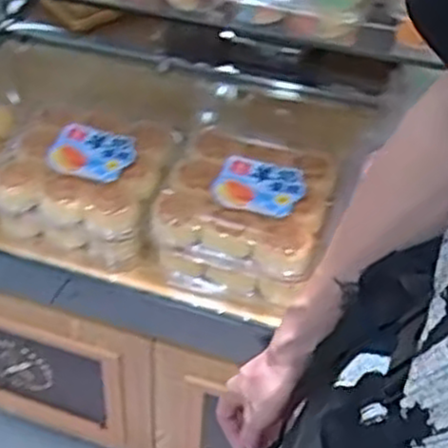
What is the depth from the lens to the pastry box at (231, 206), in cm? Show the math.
Edges: (154, 201), (319, 238)
Real span across the view ≈ 22.4 cm
Span in pixels = √((319 − 154)² + (238 − 201)²) = 169 px
Focal length ≈ 750 px
Distance from the camera = focal length × real span ÷ span in pixels = 750 × 22.4 ÷ 169 = 99.4 cm
